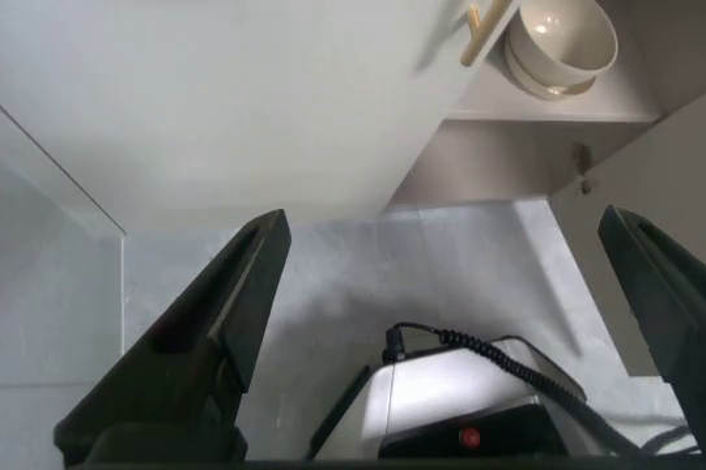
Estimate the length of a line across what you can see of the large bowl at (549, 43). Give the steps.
Actual size ≈ 14.7 cm
Edges: (510, 43), (616, 43)
Apparent size = 616 − 510 = 106 px
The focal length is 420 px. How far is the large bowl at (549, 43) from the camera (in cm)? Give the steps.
Distance from the camera = focal length × actual size / apparent size = 420 × 14.7 / 106 = 58.2 cm
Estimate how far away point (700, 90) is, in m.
0.594
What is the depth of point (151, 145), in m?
0.386
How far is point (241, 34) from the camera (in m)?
0.286
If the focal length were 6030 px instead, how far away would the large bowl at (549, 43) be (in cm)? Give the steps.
Distance from the camera = focal length × actual size / apparent size = 6030 × 14.7 / 106 = 836.2 cm
